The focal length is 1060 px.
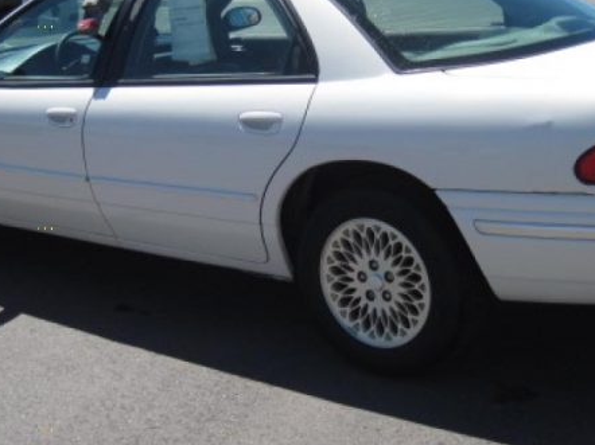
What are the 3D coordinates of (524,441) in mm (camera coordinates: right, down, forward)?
(761, 734, 3598)

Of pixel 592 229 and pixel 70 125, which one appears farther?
pixel 70 125

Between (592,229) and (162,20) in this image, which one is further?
(162,20)

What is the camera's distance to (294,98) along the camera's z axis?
4.10 m

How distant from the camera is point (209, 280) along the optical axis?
5465 millimetres

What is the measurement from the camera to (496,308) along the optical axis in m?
4.18

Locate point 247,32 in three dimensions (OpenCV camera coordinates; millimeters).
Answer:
(-213, -801, 4439)

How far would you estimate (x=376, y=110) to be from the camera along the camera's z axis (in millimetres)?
3861

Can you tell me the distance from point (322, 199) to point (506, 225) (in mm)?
855

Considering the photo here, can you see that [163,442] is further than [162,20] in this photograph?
No

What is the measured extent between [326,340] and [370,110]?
3.47ft

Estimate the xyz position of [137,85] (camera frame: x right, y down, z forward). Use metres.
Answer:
(-0.70, -0.61, 4.65)

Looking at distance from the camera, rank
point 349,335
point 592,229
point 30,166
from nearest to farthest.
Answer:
point 592,229 < point 349,335 < point 30,166

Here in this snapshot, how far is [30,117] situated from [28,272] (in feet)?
3.46

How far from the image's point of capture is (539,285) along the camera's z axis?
3.65 m

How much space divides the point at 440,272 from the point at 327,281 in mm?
534

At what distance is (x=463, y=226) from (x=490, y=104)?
0.44 meters

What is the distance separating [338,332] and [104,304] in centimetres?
147

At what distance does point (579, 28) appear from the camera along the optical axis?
14.5ft

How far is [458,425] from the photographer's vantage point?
3.73m

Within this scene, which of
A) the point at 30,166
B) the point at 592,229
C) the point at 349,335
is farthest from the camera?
the point at 30,166

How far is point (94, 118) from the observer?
15.5 feet

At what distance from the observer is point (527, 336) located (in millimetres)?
4453
